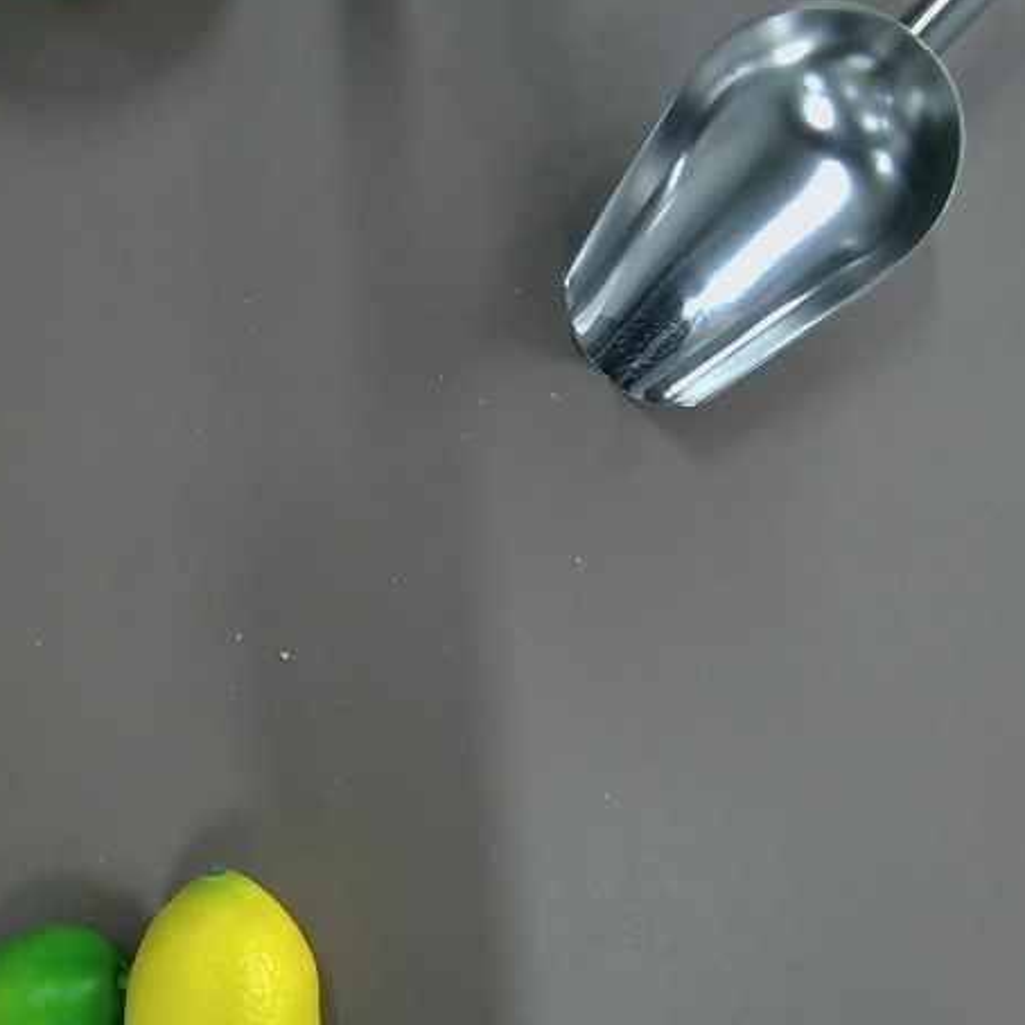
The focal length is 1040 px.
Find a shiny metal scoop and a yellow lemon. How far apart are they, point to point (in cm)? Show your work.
Shiny metal scoop: pixel (798, 168), depth: about 36.5 cm
Yellow lemon: pixel (224, 958), depth: about 34.7 cm
Difference across the image: about 33.2 cm
Depth difference = 36.5 - 34.7 = 1.8 cm
Total distance = sqrt(difference across the image^2 + depth difference^2) = sqrt(33.2^2 + 1.8^2) = 33.2 cm
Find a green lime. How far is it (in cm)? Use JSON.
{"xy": [59, 974], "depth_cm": 36.7}
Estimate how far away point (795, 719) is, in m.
0.378
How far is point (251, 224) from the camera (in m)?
0.414
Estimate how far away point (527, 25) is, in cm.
40.6
